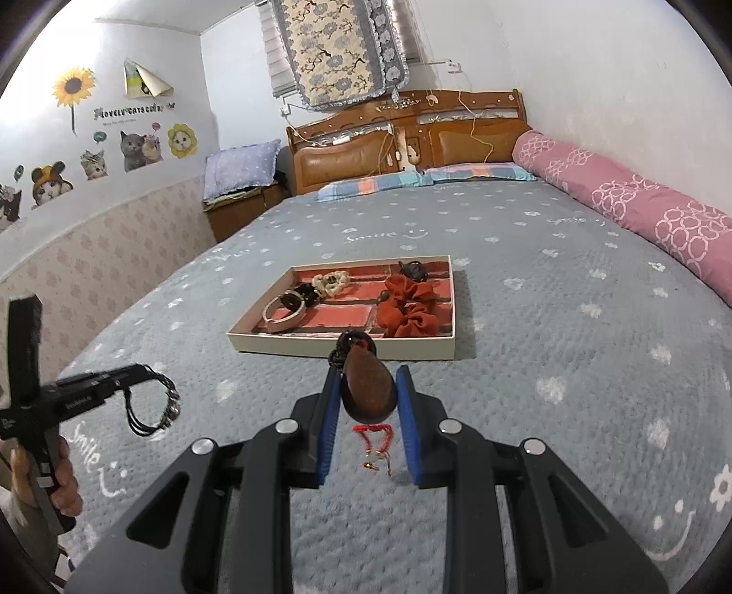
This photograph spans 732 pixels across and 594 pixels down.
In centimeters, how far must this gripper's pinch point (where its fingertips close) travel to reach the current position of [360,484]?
14.4

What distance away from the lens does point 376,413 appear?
11.0cm

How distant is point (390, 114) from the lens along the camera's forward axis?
5.610 ft

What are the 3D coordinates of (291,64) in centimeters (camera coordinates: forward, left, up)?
(153.2, 58.0, 180.2)

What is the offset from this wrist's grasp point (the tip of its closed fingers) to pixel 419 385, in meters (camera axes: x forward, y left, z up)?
(0.167, -0.056, -0.057)

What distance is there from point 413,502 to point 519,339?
235 millimetres

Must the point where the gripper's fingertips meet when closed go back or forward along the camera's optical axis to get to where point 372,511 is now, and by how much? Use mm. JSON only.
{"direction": "forward", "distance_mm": 51}

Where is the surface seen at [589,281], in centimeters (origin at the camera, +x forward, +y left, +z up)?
(38.0, -38.8, 3.3)

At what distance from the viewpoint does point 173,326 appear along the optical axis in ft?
1.721

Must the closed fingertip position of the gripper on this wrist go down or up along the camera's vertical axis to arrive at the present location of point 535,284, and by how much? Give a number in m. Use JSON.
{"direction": "up", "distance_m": 0.063}

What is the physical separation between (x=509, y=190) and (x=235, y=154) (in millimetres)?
1944

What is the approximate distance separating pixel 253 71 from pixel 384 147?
4.594ft

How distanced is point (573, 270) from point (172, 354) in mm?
762

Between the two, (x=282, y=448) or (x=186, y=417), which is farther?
(x=186, y=417)

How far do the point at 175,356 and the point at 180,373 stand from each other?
0.066 m

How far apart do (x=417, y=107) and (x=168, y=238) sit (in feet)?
6.514

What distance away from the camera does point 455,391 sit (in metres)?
0.278

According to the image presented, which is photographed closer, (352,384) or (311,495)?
(352,384)

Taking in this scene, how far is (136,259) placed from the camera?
1312mm

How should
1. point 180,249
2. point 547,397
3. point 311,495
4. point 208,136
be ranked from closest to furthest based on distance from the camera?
point 311,495
point 547,397
point 180,249
point 208,136

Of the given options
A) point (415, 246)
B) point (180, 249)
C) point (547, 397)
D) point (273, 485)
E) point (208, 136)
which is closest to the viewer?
point (273, 485)

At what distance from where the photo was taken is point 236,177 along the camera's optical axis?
1801mm

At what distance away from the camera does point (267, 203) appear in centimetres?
185.3

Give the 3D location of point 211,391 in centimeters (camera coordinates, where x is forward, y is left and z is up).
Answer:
(33.8, 21.8, -12.8)

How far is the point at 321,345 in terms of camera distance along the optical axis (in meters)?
0.353

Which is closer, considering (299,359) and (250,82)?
(299,359)

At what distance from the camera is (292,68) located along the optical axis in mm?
1555
